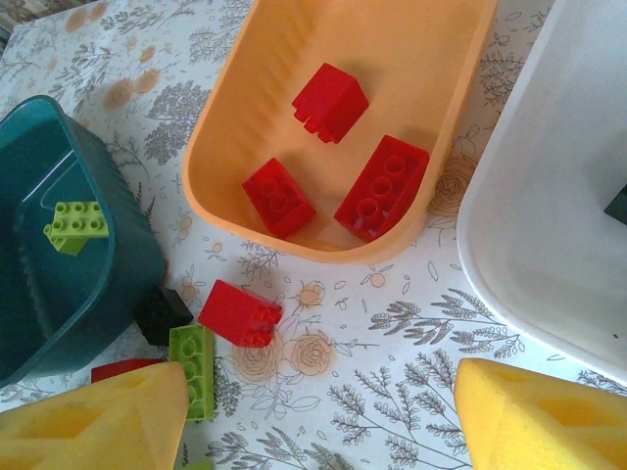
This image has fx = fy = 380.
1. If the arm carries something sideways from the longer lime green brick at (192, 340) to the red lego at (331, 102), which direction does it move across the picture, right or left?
right
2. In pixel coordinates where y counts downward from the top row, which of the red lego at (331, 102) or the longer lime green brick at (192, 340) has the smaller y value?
the red lego
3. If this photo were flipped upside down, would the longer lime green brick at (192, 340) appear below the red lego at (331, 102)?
no
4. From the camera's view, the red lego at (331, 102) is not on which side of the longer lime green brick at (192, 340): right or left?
left
